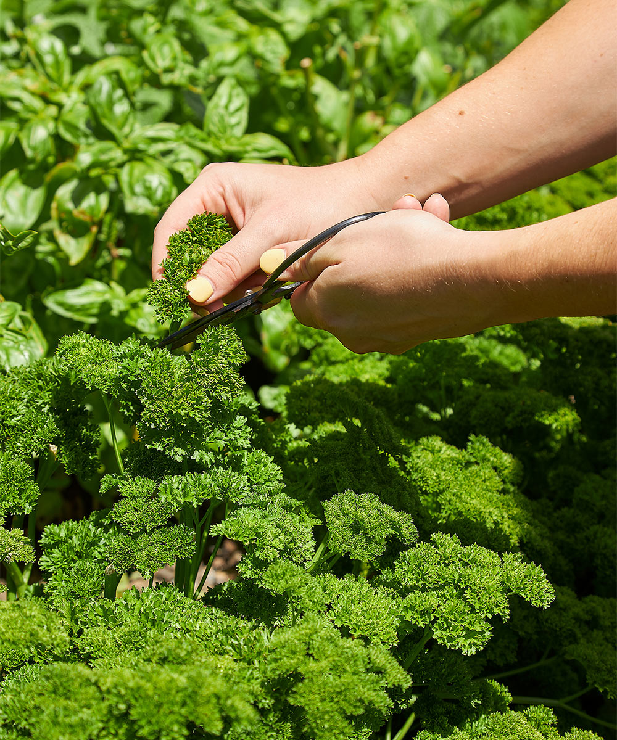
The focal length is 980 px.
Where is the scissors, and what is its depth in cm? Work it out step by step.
Pixel: (263, 293)
Endpoints: (170, 348), (384, 211)
Apparent size = sqrt((384 - 170)^2 + (348 - 211)^2) = 254 px
True size ≈ 15.5 cm
Distance from the camera = focal length * true size / apparent size = 980 * 15.5 / 254 = 59.8 cm
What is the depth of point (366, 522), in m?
0.55
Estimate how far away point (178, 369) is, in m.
0.56
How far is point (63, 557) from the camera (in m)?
0.57
